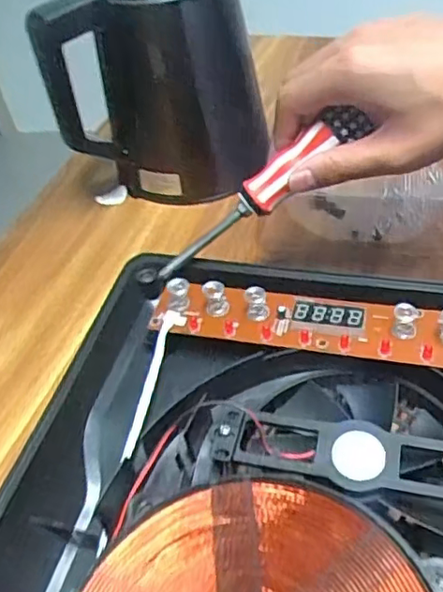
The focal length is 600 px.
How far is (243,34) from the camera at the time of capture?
502 mm

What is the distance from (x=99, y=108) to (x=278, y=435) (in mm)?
345

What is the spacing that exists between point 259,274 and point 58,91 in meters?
0.23

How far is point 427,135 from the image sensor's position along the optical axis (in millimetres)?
308

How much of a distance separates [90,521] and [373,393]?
0.17m

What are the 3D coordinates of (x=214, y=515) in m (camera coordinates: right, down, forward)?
(-0.003, 0.100, 0.279)

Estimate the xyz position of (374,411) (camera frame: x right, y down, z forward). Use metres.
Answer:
(0.085, 0.064, 0.335)

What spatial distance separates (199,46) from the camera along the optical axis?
1.634 feet

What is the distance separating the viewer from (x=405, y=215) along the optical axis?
47.6cm

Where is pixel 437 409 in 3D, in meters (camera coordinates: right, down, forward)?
(0.117, 0.061, 0.324)

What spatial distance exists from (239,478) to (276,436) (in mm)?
32

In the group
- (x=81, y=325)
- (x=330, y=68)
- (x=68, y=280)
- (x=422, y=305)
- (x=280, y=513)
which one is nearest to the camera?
(x=280, y=513)

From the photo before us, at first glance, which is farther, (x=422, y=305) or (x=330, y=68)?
(x=422, y=305)

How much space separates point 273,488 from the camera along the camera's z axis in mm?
283

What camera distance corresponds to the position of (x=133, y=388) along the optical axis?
0.37 m

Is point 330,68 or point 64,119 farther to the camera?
point 64,119

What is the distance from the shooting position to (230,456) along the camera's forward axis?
30.2cm

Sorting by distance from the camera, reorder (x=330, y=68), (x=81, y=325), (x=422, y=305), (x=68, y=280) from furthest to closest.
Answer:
(x=68, y=280), (x=81, y=325), (x=422, y=305), (x=330, y=68)

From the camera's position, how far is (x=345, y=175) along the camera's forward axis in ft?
1.12

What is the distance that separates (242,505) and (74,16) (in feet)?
1.27

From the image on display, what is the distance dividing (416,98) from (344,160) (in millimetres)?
53

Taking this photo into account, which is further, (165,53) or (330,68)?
(165,53)

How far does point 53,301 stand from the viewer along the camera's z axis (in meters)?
0.47
